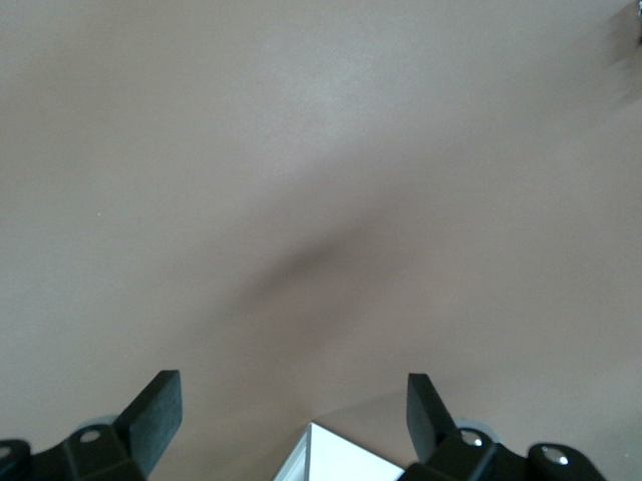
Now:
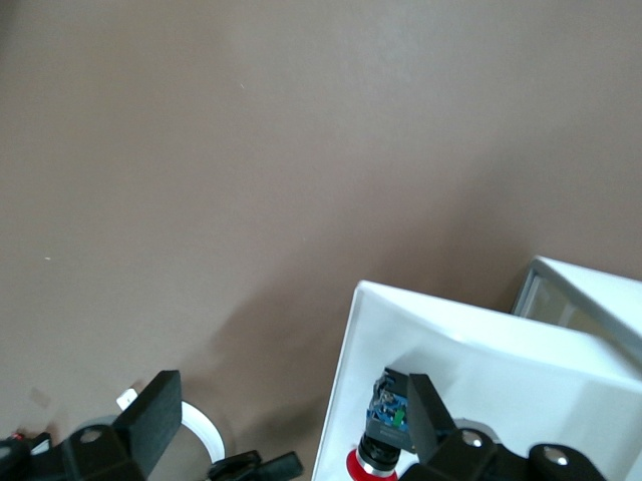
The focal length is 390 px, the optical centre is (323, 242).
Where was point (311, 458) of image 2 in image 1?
out of view
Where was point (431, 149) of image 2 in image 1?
[254, 321]
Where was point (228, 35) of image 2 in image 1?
[98, 171]
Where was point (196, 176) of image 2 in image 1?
[34, 277]
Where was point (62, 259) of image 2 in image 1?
out of view
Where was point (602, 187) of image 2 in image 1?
[375, 385]
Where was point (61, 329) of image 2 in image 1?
out of view
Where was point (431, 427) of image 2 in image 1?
on the gripper
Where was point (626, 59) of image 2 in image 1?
[409, 303]
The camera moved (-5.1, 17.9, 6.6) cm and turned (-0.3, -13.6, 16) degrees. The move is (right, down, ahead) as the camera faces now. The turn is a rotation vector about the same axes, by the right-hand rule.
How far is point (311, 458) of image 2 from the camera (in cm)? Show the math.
In image 1: out of view, so can't triangulate
Depth: about 49.4 cm
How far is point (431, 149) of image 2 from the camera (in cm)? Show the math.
In image 1: (254, 321)
Lens distortion: small
Corrected for the turn = (254, 321) rotated by (0.3, 13.6, -16) degrees = (370, 321)
Shift in y = 321 - 149 = 172 px
Pixels from centre = 321 - 242 = 79 px
Depth = (focal length * move down - pixels from centre * move ahead) / shift = (390 * 17.9 - 79 * 6.6) / 172 = (6981 - 521.4) / 172 = 6459.6 / 172 = 37.6 cm
